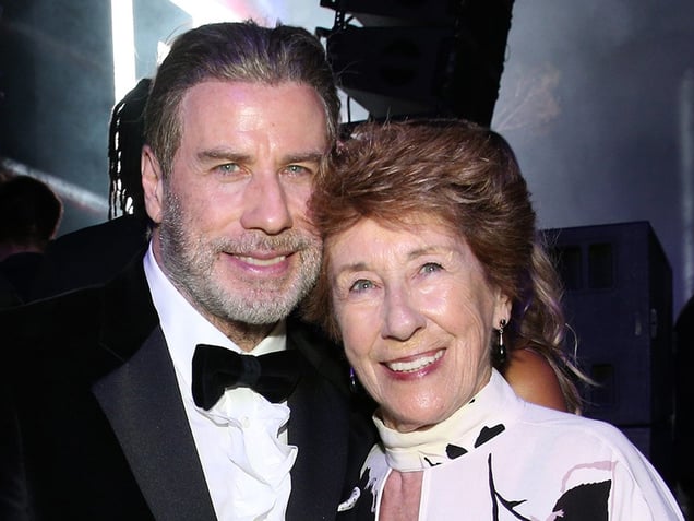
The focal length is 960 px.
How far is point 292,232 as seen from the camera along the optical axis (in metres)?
1.85

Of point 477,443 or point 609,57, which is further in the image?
point 609,57

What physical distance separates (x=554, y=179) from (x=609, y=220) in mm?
574

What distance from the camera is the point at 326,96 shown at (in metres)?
2.00

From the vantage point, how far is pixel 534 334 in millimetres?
2214

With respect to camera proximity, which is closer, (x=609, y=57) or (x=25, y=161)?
(x=25, y=161)

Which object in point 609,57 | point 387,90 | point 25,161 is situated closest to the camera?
point 387,90

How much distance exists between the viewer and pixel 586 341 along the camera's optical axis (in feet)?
10.4

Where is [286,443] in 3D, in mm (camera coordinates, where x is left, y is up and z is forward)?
(123, -372, 1958)

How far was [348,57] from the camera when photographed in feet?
14.1

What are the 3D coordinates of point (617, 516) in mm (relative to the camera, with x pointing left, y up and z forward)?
(-437, -413, 1555)

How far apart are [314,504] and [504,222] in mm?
645

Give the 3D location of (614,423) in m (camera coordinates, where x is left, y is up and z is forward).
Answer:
(-0.86, -0.52, 3.08)

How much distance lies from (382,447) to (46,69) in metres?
3.74

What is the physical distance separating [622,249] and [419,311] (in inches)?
60.5

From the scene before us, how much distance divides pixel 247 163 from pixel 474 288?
49 centimetres

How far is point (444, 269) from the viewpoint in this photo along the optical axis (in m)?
1.79

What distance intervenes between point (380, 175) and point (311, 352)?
49 cm

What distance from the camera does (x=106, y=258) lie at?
2.33 meters

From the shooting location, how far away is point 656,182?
808cm

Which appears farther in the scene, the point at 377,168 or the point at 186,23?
the point at 186,23

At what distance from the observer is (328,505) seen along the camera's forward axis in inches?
71.8

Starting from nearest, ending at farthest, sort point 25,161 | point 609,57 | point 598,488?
1. point 598,488
2. point 25,161
3. point 609,57
